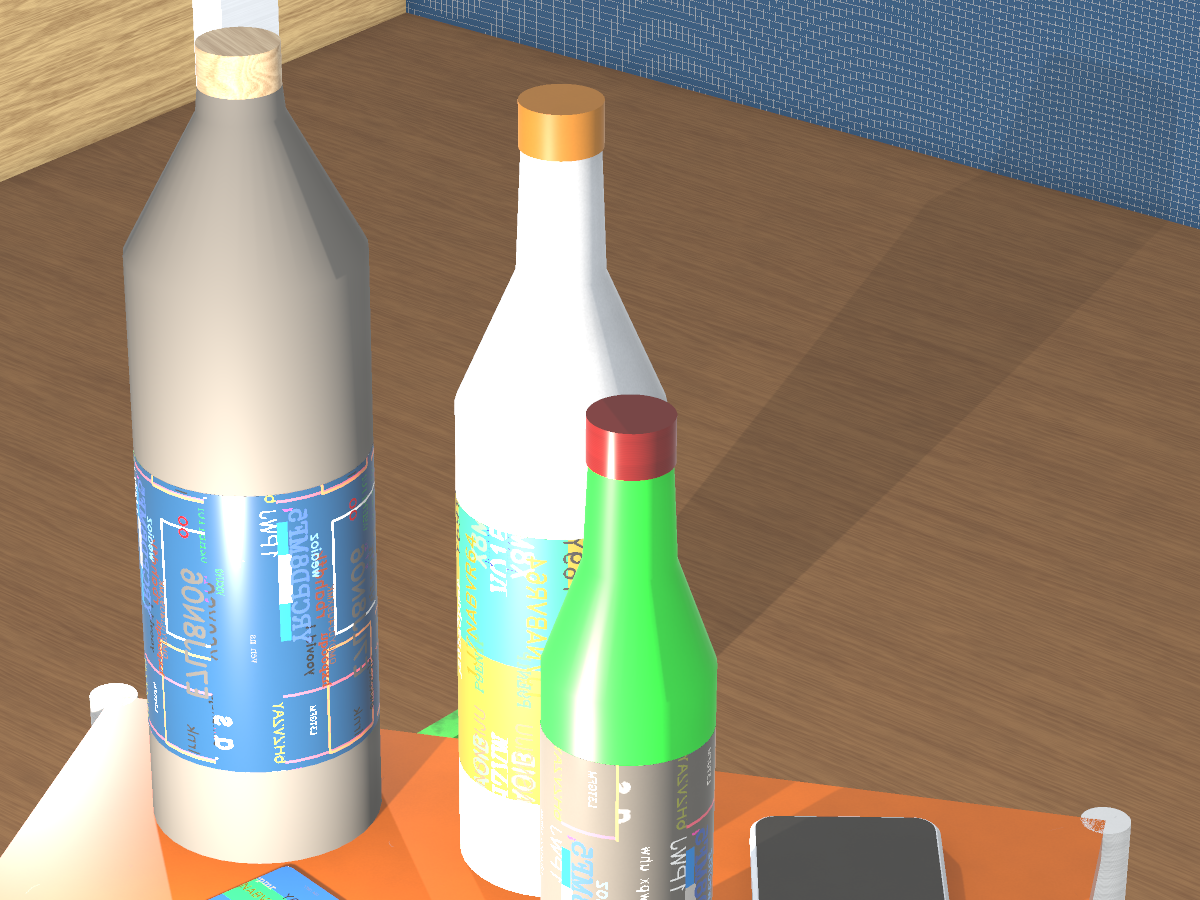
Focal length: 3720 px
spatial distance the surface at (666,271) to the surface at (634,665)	3.68 m
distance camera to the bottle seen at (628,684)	1.23 m
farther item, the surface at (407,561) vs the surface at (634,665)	the surface at (407,561)
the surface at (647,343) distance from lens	4.69 m
